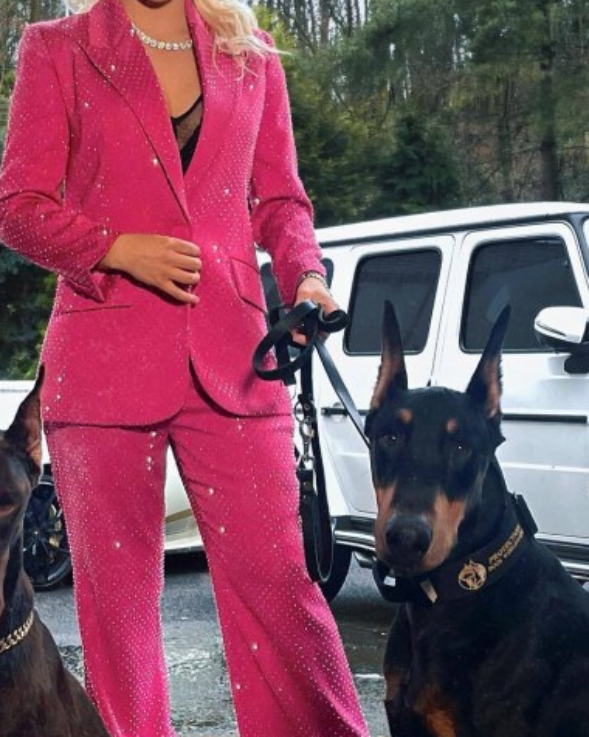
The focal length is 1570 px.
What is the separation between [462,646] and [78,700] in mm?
676

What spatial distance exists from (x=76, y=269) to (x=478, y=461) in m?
0.94

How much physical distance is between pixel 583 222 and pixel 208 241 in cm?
412

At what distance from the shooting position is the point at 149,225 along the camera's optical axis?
133 inches

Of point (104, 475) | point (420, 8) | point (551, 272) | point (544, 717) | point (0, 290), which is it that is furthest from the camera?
point (420, 8)

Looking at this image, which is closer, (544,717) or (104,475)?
(544,717)

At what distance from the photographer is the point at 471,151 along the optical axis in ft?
78.9

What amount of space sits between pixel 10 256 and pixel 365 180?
16.8 ft

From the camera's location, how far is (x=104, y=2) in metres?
3.42

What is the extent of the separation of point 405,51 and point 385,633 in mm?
17307

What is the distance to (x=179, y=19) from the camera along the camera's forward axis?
3475 millimetres

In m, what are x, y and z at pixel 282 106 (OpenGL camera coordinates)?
(-0.03, 0.62, -3.72)

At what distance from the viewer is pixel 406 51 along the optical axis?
24.3 m

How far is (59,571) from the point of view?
9.42 metres

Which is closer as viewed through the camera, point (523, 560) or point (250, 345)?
point (523, 560)

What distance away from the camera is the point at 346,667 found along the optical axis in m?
3.57

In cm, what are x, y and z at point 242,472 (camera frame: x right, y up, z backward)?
(-11, -23, -345)

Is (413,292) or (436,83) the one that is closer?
(413,292)

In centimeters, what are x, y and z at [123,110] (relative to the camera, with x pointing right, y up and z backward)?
(-37, 55, -336)

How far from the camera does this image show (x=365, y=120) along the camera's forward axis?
75.5 ft

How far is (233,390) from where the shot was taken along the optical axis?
3.42 m

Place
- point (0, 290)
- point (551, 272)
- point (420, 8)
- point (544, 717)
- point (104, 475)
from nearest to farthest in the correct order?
point (544, 717), point (104, 475), point (551, 272), point (0, 290), point (420, 8)

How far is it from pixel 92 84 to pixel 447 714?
1.53m
